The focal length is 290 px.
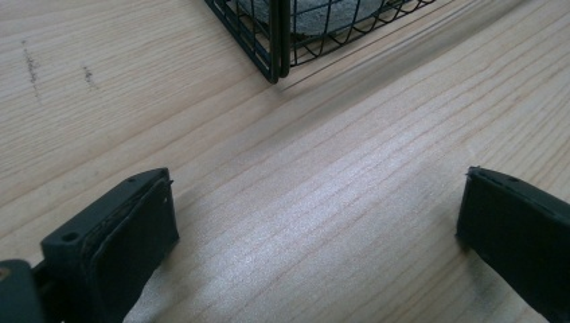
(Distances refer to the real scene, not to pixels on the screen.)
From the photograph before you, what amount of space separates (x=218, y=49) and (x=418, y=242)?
0.115 metres

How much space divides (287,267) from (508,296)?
0.221 ft

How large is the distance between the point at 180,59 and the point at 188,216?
7.3cm

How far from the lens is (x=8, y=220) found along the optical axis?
9.8 cm

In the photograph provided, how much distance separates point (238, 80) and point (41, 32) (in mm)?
101

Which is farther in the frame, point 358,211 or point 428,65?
point 428,65

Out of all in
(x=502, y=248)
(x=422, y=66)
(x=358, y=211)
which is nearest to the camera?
(x=502, y=248)

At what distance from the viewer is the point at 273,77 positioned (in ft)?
0.369

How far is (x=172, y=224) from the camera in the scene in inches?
3.28

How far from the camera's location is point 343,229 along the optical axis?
3.82 inches

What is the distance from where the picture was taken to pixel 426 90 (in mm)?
123

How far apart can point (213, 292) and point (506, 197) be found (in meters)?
0.084

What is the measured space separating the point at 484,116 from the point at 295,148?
78mm

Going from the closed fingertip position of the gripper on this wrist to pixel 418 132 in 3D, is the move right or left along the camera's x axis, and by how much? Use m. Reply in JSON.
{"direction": "right", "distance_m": 0.043}

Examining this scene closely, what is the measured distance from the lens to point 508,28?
0.139m

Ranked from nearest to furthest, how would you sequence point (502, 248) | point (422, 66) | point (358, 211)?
point (502, 248) → point (358, 211) → point (422, 66)

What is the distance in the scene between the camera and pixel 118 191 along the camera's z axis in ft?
0.224

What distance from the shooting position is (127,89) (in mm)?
124

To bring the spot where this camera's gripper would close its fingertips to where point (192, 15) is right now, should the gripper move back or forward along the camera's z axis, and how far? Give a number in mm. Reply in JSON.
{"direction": "forward", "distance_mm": 31}

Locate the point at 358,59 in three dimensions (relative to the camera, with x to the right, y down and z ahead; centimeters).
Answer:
(3.3, -4.6, 13.1)

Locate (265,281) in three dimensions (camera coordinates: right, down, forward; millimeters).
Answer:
(-6, 37, 90)

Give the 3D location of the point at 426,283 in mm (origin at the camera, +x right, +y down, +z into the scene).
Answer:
(44, 37, 89)

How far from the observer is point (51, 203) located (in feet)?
0.331

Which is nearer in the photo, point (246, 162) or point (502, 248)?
point (502, 248)

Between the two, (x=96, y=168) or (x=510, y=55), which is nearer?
(x=96, y=168)

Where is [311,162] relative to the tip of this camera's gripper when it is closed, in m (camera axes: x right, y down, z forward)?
(0.000, -0.007, -0.005)

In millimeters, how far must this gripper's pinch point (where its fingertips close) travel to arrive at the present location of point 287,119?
26
